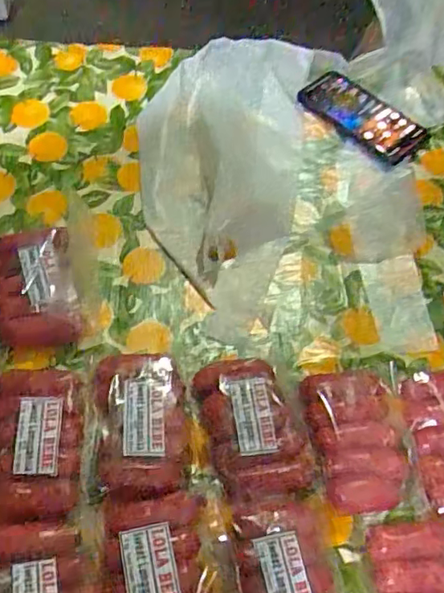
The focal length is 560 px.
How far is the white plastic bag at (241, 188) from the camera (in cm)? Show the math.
Edge pixels: (298, 46), (209, 305)
Real span parallel to the image plane ≈ 32.5 cm
Span in pixels = sqrt((298 - 209)^2 + (305 - 46)^2) = 274 px
Distance = focal length * real span / span in pixels = 560 * 32.5 / 274 = 66.4 cm
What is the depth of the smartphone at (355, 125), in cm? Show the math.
Edge pixels: (309, 84), (416, 155)
Real span parallel to the image plane ≈ 16.6 cm
Span in pixels = sqrt((416 - 309)^2 + (155 - 84)^2) = 128 px
Distance = focal length * real span / span in pixels = 560 * 16.6 / 128 = 72.6 cm
